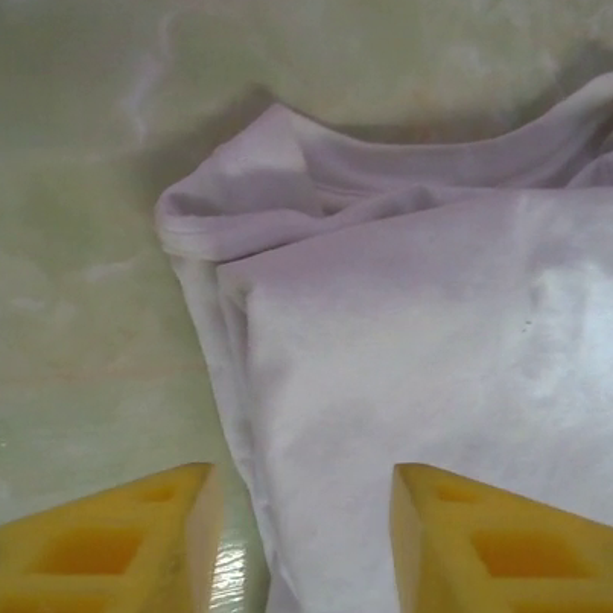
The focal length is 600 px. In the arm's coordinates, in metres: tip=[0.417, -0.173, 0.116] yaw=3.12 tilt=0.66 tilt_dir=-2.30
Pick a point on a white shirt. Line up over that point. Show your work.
White shirt: pixel (495, 361)
Going straight down, the gripper lands at: (162, 356)
Offset right in the picture ≈ 0.102 m
Offset up in the picture ≈ -0.003 m
Picture right, in the arm's axes = (cos(yaw), sin(yaw)) = (cos(3.12), sin(3.12)) = (-1.000, 0.022)
Picture up, in the arm's axes = (-sin(yaw), cos(yaw)) = (-0.022, -1.000)
Move = offset right * picture right + offset up * picture up = 0.102 * (-1.000, 0.022) + (-0.003) * (-0.022, -1.000) = (-0.102, 0.005) m
New position = tip + move = (0.417, -0.173) + (-0.102, 0.005) = (0.315, -0.168) m
Distance to move = sqrt((-0.102)^2 + 0.005^2) = 0.102 m
Lined up to begin with (within 0.02 m)? 0.102 >= 0.02, so no
